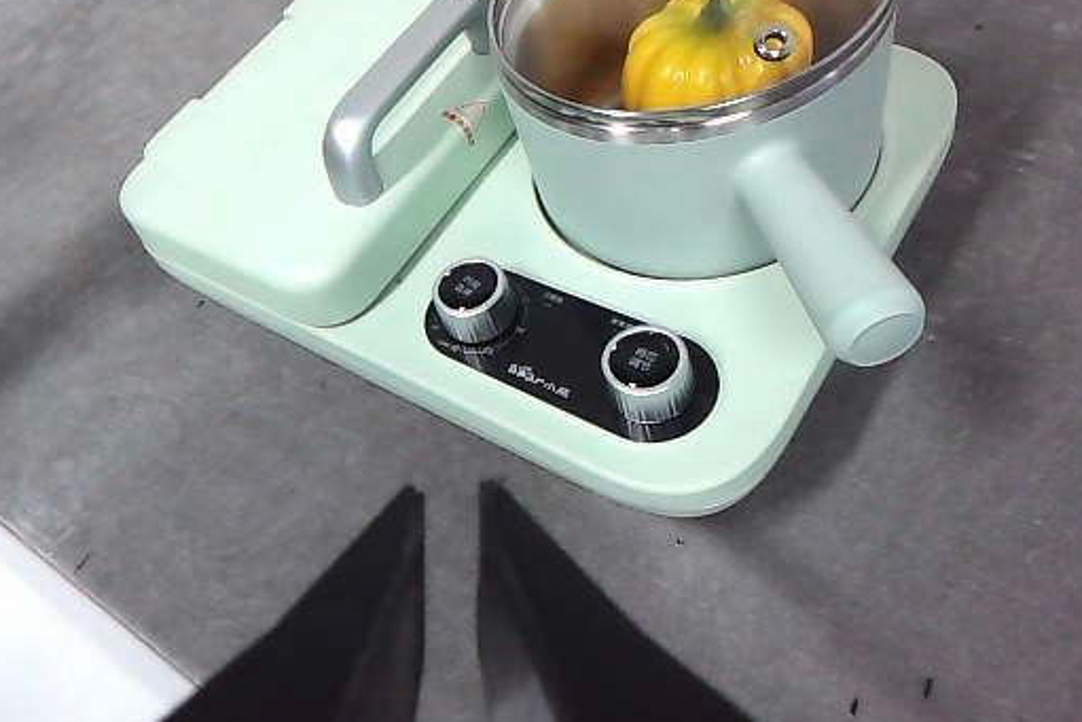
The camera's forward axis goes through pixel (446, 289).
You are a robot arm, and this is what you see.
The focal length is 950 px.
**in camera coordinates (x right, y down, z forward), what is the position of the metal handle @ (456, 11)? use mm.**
(4, -129, 442)

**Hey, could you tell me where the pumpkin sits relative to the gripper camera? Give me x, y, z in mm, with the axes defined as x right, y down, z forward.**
(113, -103, 399)

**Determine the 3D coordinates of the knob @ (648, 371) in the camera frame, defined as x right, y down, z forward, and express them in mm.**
(76, 31, 359)

